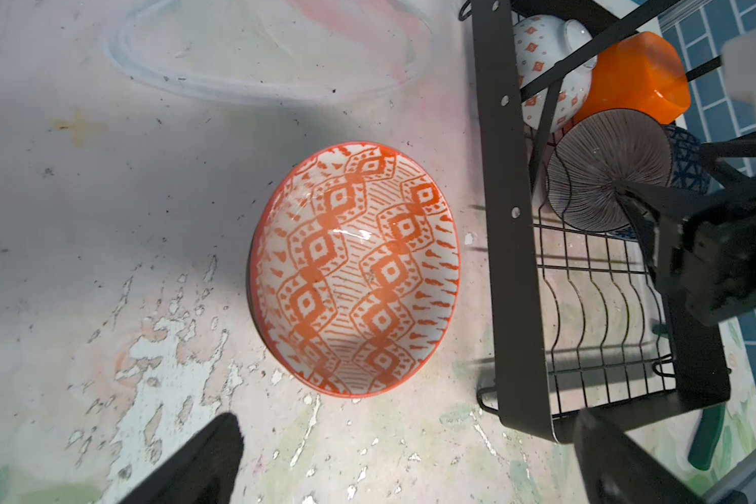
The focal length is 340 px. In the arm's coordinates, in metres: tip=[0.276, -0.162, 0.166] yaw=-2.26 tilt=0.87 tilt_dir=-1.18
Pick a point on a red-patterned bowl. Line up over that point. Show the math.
Red-patterned bowl: pixel (351, 281)
Where the gripper would land: (323, 390)
Gap right in the image ≈ 0.028 m
Gap up in the image ≈ 0.051 m
Image right, in the arm's axes = (cos(yaw), sin(yaw)) = (cos(-2.26), sin(-2.26)) = (-0.636, -0.772)
Image up, in the arm's axes = (-sin(yaw), cos(yaw)) = (0.772, -0.636)
Move = gap right · image right + gap up · image up = 0.028 · (-0.636, -0.772) + 0.051 · (0.772, -0.636) = (0.022, -0.054) m
New position = tip + move = (0.276, -0.162) + (0.022, -0.054) = (0.298, -0.216) m
Distance to move = √(0.022² + (-0.054)²) = 0.058 m
Lined up already (within 0.02 m)? 0.058 ≥ 0.02, so no
